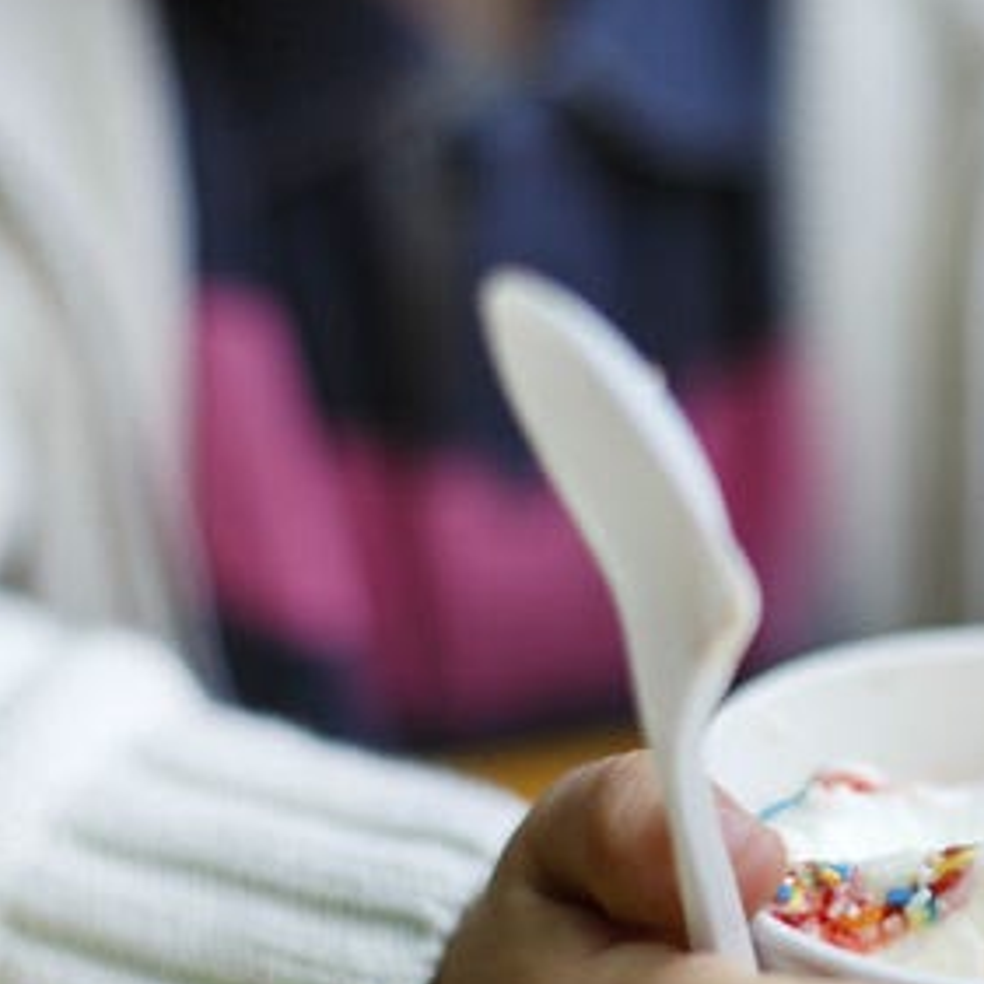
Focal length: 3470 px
Input: Guess how far the white plastic spoon is from the lens.
Output: 362 millimeters
Input: Guess how far the spot at (5, 323) is from the lens.
Output: 615 millimeters
Input: Guess how far the spot at (744, 957) is from the lens.
Output: 383 millimeters
Input: Guess how far the spot at (796, 730) is from the lens.
Output: 424 millimeters
Input: Guess how far the spot at (344, 968) is from the lens.
Output: 430 millimeters
Input: Can you measure the white plastic spoon located at (642, 551) to the spot at (5, 323)?
Output: 295 millimeters
